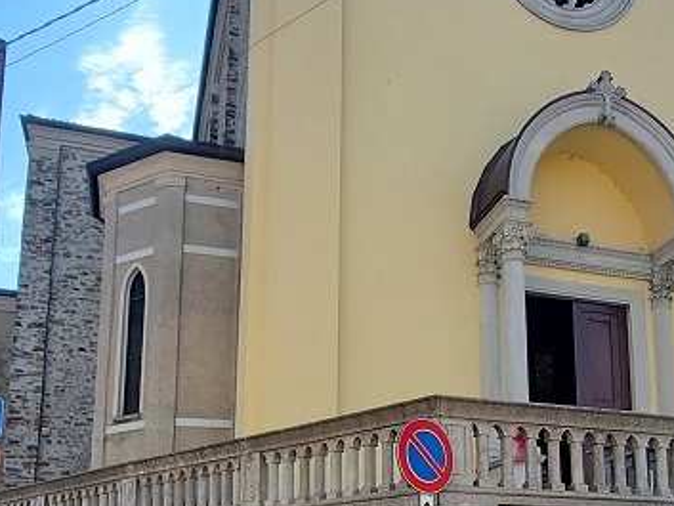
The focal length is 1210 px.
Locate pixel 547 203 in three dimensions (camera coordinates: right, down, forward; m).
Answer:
(2.75, -0.65, 15.75)

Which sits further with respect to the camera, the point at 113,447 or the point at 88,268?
the point at 88,268

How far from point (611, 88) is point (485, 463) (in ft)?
24.5

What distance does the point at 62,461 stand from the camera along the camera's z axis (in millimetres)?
22255

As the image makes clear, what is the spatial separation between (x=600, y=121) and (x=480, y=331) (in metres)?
3.07

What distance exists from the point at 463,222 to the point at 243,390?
3.55 m

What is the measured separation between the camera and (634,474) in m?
9.76

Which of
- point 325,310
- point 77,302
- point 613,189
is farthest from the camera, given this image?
point 77,302

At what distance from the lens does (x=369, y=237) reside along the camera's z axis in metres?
14.3

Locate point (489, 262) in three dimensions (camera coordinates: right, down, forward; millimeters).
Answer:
(1839, 110, 14559)

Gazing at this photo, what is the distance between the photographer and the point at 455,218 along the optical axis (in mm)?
14880

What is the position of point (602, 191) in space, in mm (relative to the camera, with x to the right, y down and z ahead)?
(3583, -823, 16200)

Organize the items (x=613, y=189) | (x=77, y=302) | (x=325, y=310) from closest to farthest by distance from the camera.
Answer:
(x=325, y=310)
(x=613, y=189)
(x=77, y=302)

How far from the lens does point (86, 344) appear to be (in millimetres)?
23102

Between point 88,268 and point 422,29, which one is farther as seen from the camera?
point 88,268

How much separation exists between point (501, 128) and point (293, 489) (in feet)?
22.4

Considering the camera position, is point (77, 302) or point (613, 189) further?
point (77, 302)

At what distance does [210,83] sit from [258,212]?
11.3 m

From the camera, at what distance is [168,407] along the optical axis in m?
15.2

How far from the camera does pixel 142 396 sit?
15.3 metres

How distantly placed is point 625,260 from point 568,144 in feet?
5.59

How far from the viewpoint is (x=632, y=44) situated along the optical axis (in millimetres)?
16753

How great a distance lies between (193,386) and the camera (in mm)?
15289
